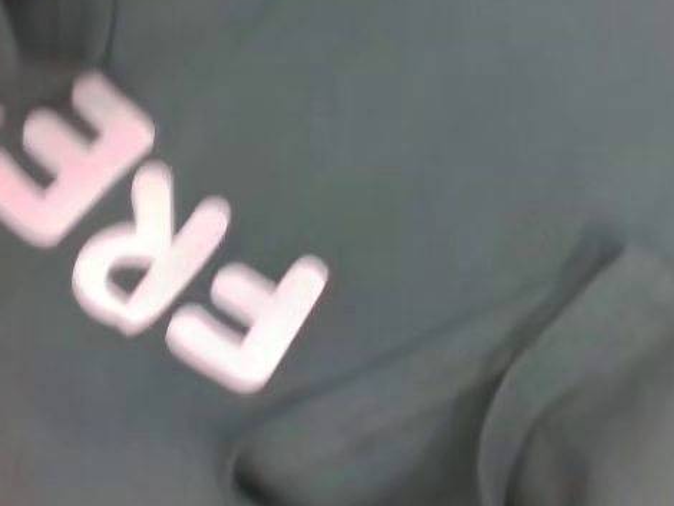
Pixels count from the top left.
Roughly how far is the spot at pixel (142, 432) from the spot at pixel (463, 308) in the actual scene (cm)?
Approximately 10.7 cm.
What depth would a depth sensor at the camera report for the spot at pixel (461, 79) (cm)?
Approximately 30.0 cm.
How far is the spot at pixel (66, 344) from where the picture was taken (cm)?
Approximately 26.2 cm.
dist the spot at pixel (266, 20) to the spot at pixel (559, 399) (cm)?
Approximately 15.8 cm.
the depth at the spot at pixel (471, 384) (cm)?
Approximately 27.5 cm.
